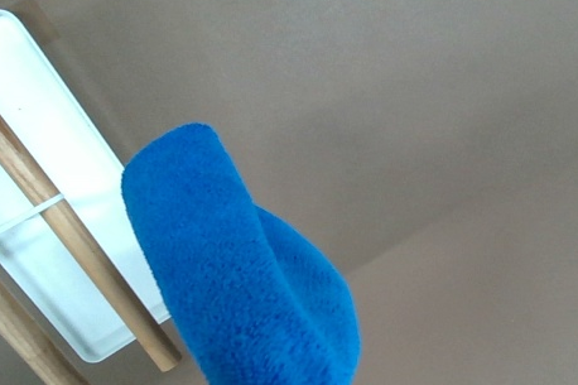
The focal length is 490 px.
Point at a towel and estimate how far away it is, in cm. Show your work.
Position in the image: (260, 308)
Edges: (184, 341), (326, 259)
Span in the image = sqrt((326 - 184)^2 + (341 - 259)^2) = 164 px
Physical span ≈ 4.5 cm
Distance = focal length * physical span / span in the image = 490 * 4.5 / 164 = 13.4 cm
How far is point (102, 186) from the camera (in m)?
0.356
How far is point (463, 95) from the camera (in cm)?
44.3
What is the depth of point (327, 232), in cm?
42.4
